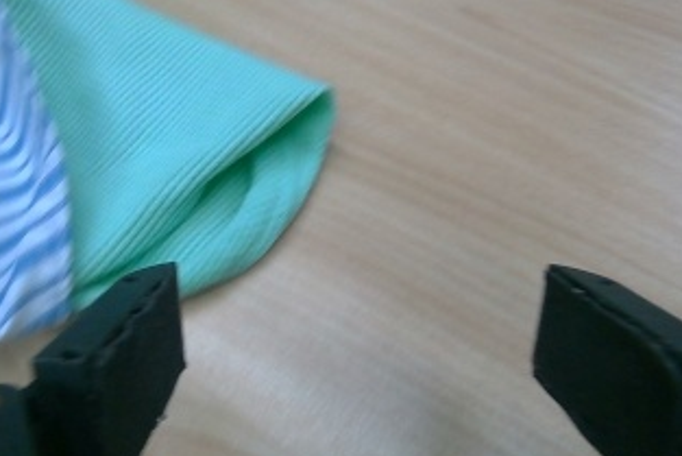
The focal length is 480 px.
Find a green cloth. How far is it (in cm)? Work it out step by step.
Position in the image: (195, 127)
Opposite edges: (66, 153), (328, 92)
Size in the image = √((328 - 66)² + (153 - 92)²) = 269 px
Real size ≈ 8.8 cm
Depth = focal length · real size / size in the image = 480 · 8.8 / 269 = 15.7 cm
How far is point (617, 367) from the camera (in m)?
0.072
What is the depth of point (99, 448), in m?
0.062
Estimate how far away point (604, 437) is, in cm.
7.6
